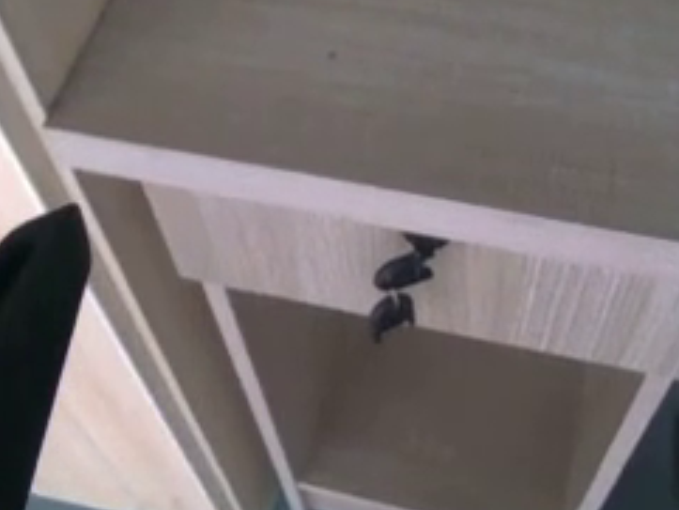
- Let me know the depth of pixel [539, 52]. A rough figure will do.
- 43 cm
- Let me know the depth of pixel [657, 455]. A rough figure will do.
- 106 cm
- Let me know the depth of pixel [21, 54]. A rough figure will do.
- 40 cm
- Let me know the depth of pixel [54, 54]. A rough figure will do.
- 42 cm
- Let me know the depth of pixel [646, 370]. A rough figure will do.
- 50 cm
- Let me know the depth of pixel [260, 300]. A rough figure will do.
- 67 cm
